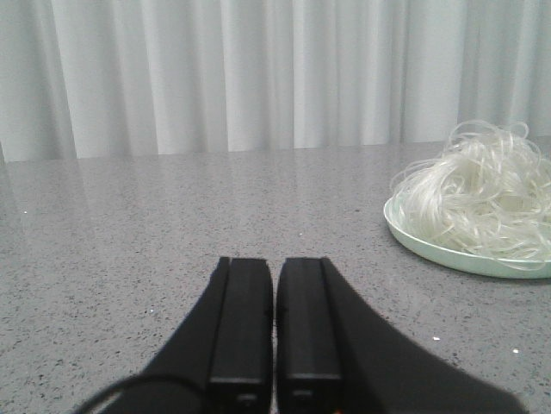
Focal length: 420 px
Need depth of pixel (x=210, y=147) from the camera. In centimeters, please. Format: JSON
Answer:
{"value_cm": 81.8}
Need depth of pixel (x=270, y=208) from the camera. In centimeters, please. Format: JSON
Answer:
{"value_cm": 49.8}
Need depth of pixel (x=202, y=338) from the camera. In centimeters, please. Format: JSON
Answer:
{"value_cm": 8.0}
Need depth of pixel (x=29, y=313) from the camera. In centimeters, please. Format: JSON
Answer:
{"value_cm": 31.1}
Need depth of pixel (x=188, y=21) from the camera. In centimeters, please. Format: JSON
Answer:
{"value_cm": 74.4}
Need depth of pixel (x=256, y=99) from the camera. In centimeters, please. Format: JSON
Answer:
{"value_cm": 78.3}
